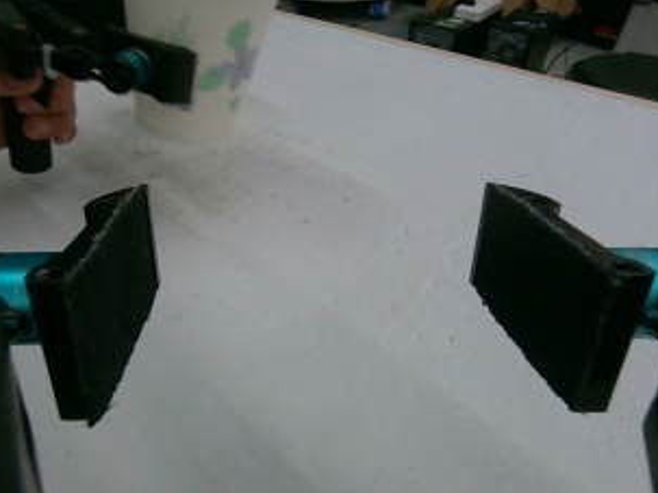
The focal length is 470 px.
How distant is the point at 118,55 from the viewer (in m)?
0.18

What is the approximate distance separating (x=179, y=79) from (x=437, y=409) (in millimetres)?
169

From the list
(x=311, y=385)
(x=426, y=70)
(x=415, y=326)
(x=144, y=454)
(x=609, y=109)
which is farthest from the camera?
(x=426, y=70)

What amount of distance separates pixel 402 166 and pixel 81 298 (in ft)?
0.91

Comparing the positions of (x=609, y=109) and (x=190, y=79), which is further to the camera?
(x=609, y=109)

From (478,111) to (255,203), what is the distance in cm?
21.7

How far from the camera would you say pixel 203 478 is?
6.32 inches

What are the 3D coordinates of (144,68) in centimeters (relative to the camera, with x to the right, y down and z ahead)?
(-7.6, -7.3, 18.5)

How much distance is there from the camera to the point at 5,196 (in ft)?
0.90

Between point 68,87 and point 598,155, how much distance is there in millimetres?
347

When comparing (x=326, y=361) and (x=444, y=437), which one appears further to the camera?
(x=326, y=361)

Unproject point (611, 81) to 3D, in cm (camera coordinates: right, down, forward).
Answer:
(58.3, -34.5, 104.3)

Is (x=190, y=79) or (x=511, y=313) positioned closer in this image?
(x=511, y=313)

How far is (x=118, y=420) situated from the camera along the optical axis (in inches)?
6.81

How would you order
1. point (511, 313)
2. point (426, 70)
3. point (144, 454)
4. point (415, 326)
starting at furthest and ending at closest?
point (426, 70), point (415, 326), point (144, 454), point (511, 313)

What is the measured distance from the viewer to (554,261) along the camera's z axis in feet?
0.30

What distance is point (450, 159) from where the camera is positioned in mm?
335

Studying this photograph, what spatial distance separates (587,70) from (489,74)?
2.545 ft

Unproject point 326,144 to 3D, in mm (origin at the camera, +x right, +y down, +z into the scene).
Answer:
(-3, -74, 344)

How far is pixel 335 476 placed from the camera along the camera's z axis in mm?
167

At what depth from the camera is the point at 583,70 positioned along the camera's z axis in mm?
1079

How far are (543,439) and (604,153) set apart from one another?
247 mm

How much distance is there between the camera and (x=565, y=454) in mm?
181
